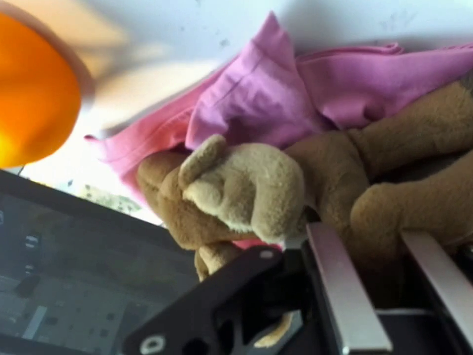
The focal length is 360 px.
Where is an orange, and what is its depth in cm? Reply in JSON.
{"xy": [12, 88], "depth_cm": 15.3}
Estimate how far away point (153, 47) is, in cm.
17.4
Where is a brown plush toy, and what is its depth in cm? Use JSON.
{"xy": [331, 173], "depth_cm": 14.6}
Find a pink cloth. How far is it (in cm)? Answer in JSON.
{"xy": [371, 74], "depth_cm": 15.7}
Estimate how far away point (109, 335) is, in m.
0.884
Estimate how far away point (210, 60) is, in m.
0.176
